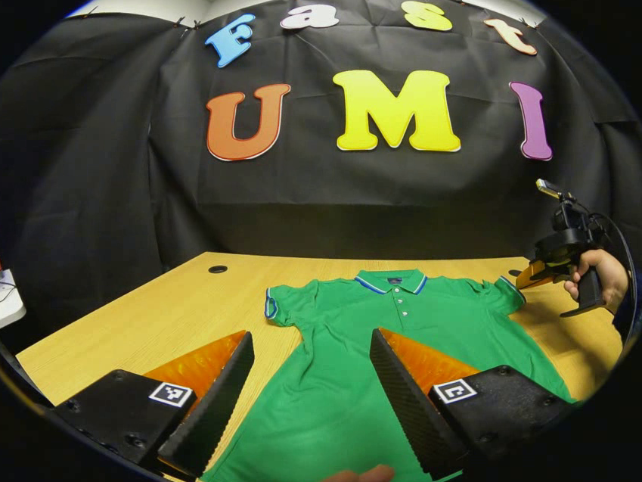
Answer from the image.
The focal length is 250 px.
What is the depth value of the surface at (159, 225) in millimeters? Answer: 730mm
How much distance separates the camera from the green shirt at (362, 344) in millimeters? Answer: 299mm
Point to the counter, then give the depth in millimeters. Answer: (165, 314), 356mm
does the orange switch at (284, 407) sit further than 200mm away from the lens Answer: Not visible
